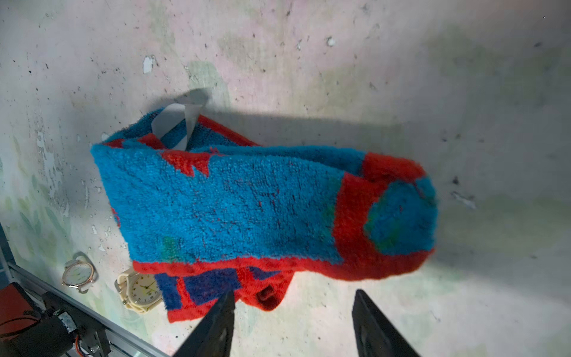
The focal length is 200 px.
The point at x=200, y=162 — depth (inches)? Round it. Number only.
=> 4
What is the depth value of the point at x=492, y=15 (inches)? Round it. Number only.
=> 3
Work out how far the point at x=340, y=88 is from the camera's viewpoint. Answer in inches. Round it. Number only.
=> 4
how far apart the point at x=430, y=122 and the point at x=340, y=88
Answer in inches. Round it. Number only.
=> 2
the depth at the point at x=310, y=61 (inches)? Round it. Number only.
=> 4
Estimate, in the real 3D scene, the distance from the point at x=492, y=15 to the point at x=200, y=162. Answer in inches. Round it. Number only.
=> 6
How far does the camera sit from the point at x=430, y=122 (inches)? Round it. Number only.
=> 4
